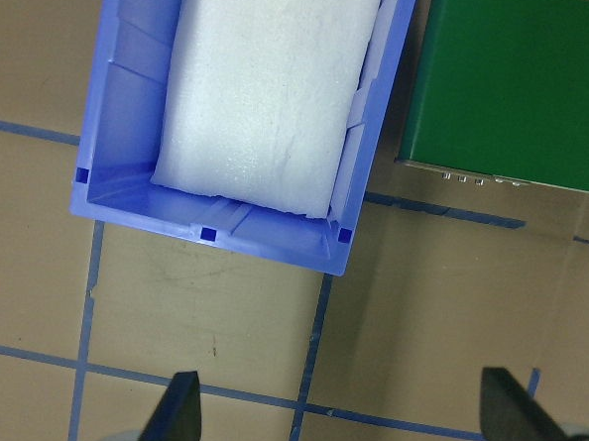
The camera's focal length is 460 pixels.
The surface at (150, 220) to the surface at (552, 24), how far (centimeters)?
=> about 34.3 centimeters
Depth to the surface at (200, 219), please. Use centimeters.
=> about 34.8 centimeters
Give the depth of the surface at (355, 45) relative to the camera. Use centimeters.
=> about 40.0 centimeters
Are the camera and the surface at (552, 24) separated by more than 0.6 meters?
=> no
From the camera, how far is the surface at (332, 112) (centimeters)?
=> about 41.1 centimeters
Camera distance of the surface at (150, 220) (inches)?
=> about 12.9 inches
